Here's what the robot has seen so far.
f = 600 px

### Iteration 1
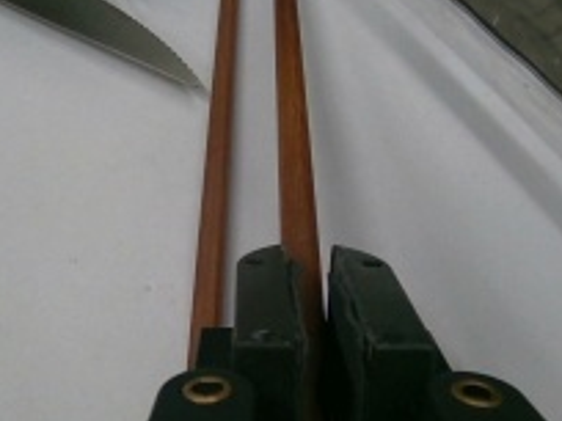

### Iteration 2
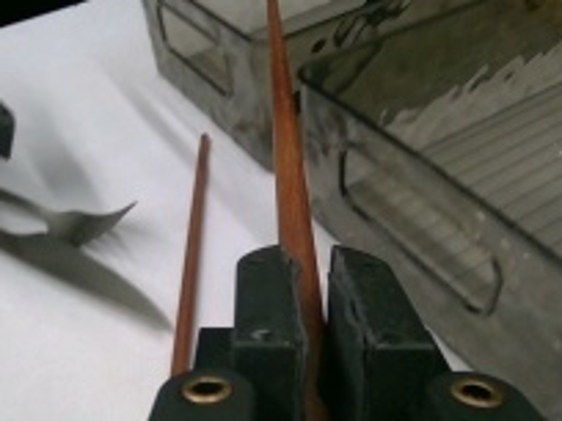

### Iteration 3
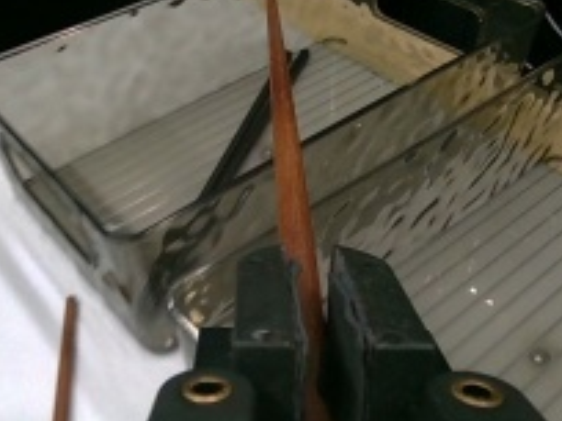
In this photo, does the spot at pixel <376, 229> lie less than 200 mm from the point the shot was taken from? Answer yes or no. No
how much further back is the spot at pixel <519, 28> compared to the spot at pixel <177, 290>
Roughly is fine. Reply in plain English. About 131 mm.
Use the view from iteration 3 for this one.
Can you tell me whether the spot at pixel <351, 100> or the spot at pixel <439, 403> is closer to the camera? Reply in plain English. That's the spot at pixel <439, 403>.
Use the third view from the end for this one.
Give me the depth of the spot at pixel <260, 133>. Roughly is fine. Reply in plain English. 177 mm from the camera.
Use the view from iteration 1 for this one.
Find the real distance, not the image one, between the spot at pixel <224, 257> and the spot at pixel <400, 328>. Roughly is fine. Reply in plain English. Estimated: 87 mm.
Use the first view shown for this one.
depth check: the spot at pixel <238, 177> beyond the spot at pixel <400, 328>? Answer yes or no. Yes
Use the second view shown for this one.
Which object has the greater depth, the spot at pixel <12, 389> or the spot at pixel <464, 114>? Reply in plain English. Farther: the spot at pixel <464, 114>
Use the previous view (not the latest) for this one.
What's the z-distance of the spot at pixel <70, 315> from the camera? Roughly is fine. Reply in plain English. Somewhere near 263 mm.
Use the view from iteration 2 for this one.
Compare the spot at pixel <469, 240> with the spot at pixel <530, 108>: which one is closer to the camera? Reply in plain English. The spot at pixel <469, 240> is closer.
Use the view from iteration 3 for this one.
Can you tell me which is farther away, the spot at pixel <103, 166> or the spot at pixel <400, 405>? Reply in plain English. The farther one is the spot at pixel <103, 166>.
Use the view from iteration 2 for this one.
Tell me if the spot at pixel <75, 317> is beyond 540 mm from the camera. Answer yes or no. No
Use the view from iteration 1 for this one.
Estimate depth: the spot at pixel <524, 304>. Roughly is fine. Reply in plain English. Around 148 mm.
